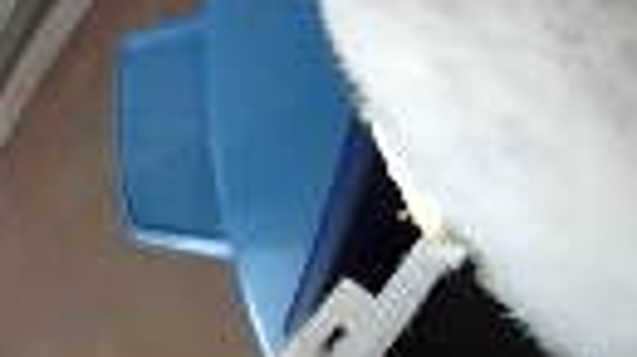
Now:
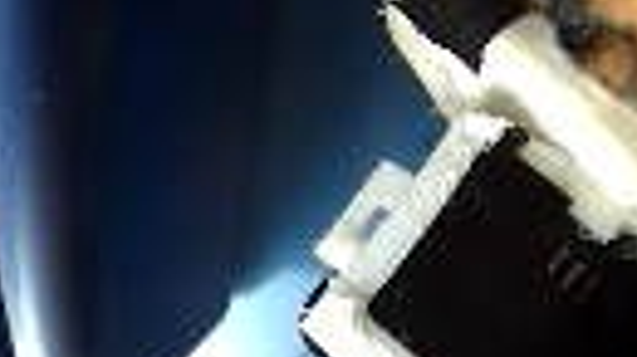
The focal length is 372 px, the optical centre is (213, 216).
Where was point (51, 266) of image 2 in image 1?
moved
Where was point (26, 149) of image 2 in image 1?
moved
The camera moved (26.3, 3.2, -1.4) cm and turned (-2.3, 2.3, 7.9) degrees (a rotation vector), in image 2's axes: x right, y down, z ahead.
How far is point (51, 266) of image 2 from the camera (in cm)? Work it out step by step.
In image 1: it moved, so can't triangulate
Depth ≈ 4.5 cm
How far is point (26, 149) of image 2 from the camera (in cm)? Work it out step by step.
In image 1: it moved, so can't triangulate
Depth ≈ 3.8 cm
